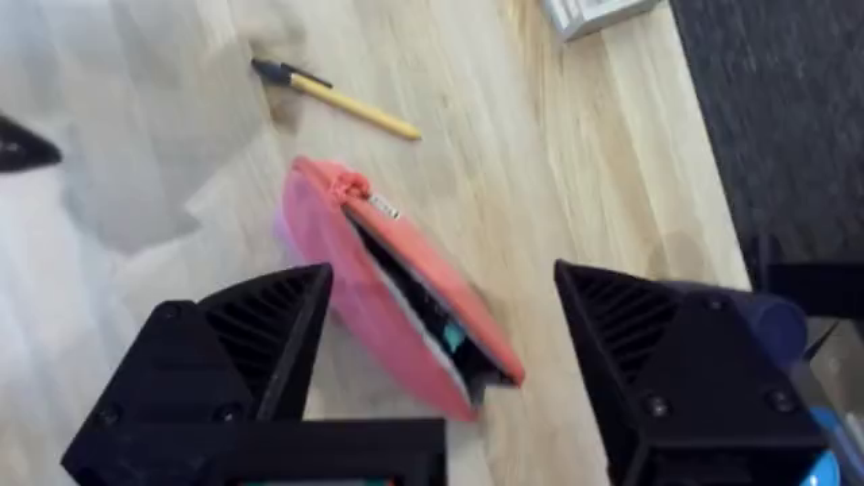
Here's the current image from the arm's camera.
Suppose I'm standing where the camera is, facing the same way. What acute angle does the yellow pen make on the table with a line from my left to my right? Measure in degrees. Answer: 20
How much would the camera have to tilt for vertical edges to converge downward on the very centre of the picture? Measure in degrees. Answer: 13
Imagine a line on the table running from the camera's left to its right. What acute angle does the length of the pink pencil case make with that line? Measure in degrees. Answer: 46
